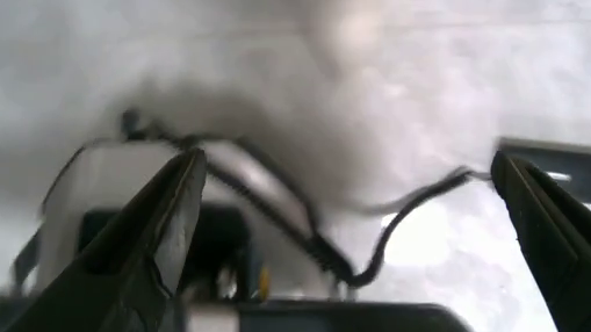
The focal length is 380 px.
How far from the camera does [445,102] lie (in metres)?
0.731

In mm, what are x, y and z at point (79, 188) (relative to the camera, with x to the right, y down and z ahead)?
(-312, 33, 570)

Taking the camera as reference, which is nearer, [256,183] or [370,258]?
[256,183]

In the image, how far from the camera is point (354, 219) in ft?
2.616

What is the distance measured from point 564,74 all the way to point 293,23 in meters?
0.538

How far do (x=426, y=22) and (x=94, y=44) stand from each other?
67.6 centimetres

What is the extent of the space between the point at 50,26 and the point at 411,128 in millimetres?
774

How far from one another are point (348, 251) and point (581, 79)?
57.3cm

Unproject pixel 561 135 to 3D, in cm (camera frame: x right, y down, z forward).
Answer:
(52.5, -6.1, 70.5)

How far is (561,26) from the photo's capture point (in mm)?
684

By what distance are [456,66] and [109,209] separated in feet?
2.144

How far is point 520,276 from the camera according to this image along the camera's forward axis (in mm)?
734

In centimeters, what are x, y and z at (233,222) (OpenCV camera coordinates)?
(-9.3, 8.7, 58.8)

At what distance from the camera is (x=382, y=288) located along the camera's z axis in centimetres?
78.3

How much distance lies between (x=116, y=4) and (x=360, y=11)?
0.493 metres

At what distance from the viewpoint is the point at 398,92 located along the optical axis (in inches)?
29.17

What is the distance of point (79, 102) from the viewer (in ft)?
2.743

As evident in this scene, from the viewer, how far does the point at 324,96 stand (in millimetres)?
764

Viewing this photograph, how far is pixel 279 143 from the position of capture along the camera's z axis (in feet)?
2.598
